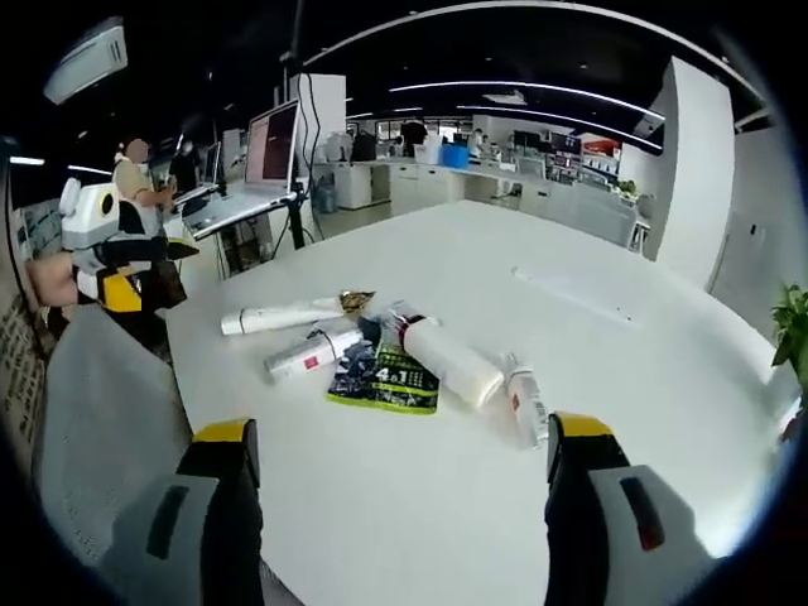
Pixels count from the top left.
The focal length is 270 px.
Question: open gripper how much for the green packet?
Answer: 4.5 in

